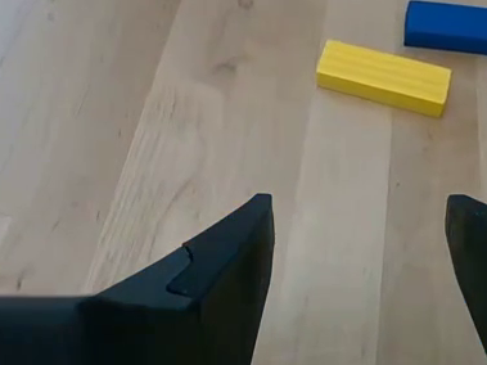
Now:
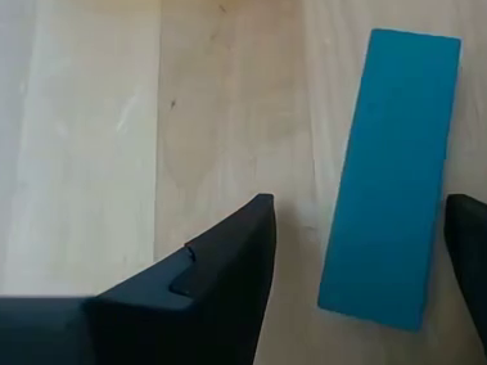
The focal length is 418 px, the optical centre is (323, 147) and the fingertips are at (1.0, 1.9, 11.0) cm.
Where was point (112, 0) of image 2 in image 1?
[360, 111]
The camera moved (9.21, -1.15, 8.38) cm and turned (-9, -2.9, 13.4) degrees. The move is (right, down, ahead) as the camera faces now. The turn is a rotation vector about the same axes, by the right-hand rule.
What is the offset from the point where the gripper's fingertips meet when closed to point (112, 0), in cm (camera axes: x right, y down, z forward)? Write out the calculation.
In image 1: (360, 111)
Lens distortion: small
Without the rotation = (360, 111) rotated by (9, 2.9, -13.4) degrees = (365, 33)
Parallax in x = 365 - 112 = 253 px
Pixels from centre = 365 - 323 = 42 px
Depth = (focal length × move right - pixels from centre × move ahead) / parallax = (418 × 9.21 - 42 × 8.38) / 253 = (3849.78 - 351.96) / 253 = 3497.82 / 253 = 13.8 cm
Right of the camera = (x - centre x) × depth / focal length = (112 - 323) × 13.8 / 418 = -7.0 cm
Down from the camera = (y - centre y) × depth / focal length = (0 - 147) × 13.8 / 418 = -4.9 cm
Offset = (right, down, depth) - fingertips = (-7.0, -4.9, 13.8) - (1.0, 1.9, 11.0) = (-8.0, -6.8, 2.8) cm
Would closing now pinch that exact spot? no
